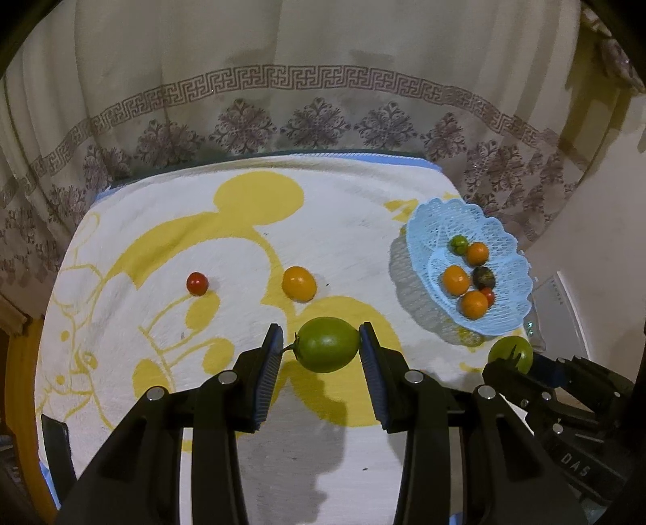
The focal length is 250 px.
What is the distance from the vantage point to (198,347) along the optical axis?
0.255m

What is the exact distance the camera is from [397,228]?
35.8cm

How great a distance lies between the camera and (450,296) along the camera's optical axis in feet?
0.999

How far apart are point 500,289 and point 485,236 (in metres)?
0.091

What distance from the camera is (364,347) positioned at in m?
0.108

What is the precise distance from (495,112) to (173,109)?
63.9cm

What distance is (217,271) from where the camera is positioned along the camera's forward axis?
310mm

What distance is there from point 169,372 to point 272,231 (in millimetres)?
236

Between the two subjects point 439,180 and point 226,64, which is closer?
point 226,64

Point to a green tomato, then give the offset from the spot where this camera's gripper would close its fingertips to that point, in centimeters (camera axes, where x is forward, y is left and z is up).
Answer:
[328, 343], offset (-2.2, -0.4, 0.0)

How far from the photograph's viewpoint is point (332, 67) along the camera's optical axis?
0.340 meters

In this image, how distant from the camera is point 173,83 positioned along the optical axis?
11.57 inches

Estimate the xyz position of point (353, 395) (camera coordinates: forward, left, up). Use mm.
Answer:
(240, -35, -139)

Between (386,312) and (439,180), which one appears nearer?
(386,312)

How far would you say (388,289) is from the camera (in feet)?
1.017

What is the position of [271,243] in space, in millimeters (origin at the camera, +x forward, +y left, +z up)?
(338, 68, 32)

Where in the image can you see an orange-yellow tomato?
[299, 283]

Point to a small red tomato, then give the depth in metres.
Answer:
(197,283), 0.279 metres

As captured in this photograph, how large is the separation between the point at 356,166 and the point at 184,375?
0.423 metres

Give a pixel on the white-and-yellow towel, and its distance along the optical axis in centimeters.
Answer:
(154, 250), 31.0 centimeters

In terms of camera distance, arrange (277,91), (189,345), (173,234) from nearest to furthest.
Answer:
(189,345) < (173,234) < (277,91)
